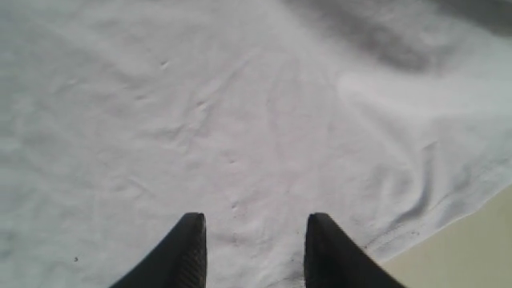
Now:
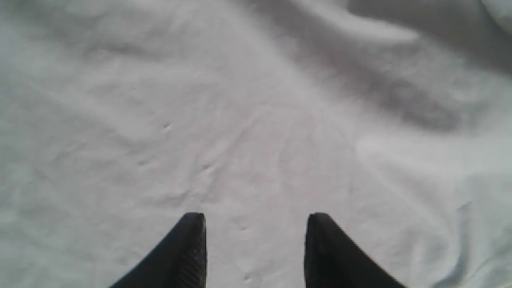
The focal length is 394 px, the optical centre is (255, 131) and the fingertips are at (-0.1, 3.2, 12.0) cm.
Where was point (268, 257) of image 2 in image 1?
[253, 188]
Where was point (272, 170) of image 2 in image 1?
[260, 109]
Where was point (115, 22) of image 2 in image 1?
out of view
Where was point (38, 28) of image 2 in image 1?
out of view
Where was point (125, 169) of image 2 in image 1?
[124, 103]
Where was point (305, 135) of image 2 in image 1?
[292, 76]
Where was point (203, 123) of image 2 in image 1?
[198, 63]
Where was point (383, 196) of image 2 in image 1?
[358, 134]
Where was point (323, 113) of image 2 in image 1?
[308, 55]
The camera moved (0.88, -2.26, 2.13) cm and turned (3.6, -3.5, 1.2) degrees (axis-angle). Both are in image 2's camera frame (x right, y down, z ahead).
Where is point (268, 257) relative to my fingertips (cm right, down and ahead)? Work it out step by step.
Match in image 1: (253, 188)
Lens distortion: small
With the camera's turn undone = (253, 188) rotated by (-3.6, 3.5, -1.2) degrees = (279, 213)
Disparity in y = 213 − 257 = -44 px
Pixels from centre = 213 − 131 = 82 px
Depth = (focal length × move down − pixels from centre × move ahead) / disparity = (394 × (-2.26) − 82 × 2.13) / (-44) = (-890.44 − 174.66) / (-44) = -1065.1 / (-44) = 24.2 cm
Right of the camera = (x − centre x) × depth / focal length = (268 − 255) × 24.2 / 394 = 0.8 cm
Down from the camera = (y − centre y) × depth / focal length = (257 − 131) × 24.2 / 394 = 7.7 cm
Offset = (right, down, depth) − fingertips = (0.8, 7.7, 24.2) − (-0.1, 3.2, 12.0) = (0.9, 4.5, 12.2) cm
Between the fingers? no
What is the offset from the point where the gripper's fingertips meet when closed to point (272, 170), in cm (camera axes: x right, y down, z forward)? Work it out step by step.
Match in image 1: (260, 109)
Lens distortion: small
With the camera's turn undone = (260, 109) rotated by (-3.6, 3.5, -1.2) degrees = (284, 133)
Disparity in y = 133 − 170 = -37 px
Pixels from centre = 133 − 131 = 2 px
Depth = (focal length × move down − pixels from centre × move ahead) / disparity = (394 × (-2.26) − 2 × 2.13) / (-37) = (-890.44 − 4.26) / (-37) = -894.7 / (-37) = 24.2 cm
Right of the camera = (x − centre x) × depth / focal length = (272 − 255) × 24.2 / 394 = 1.0 cm
Down from the camera = (y − centre y) × depth / focal length = (170 − 131) × 24.2 / 394 = 2.4 cm
Offset = (right, down, depth) − fingertips = (1.0, 2.4, 24.2) − (-0.1, 3.2, 12.0) = (1.1, -0.8, 12.2) cm
Between the fingers? no
